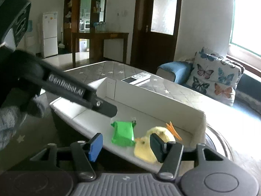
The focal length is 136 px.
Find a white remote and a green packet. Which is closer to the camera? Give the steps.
White remote: pixel (137, 78), depth ≈ 53.9 cm
Green packet: pixel (123, 133), depth ≈ 24.9 cm
Comparison: 24.9 < 53.9
Answer: green packet
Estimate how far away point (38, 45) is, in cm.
334.8
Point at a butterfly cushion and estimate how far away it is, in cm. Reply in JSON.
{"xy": [215, 75], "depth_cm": 125.7}
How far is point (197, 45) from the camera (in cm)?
159.9
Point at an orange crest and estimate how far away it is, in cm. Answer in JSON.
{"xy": [173, 131], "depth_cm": 24.5}
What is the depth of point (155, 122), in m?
0.332
